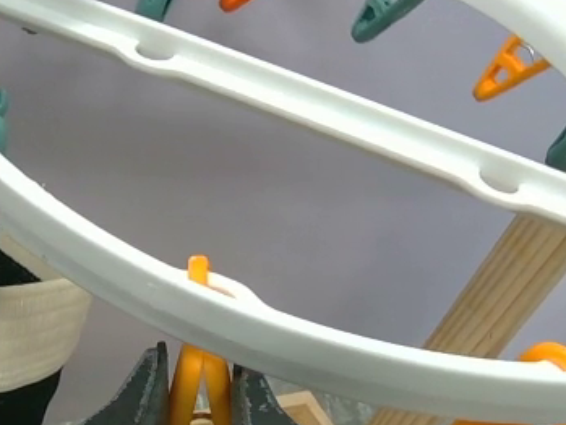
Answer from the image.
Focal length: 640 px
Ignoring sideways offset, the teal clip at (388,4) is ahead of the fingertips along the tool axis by 0.213 m.
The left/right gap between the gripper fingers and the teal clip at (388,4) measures 0.076 m to the right.
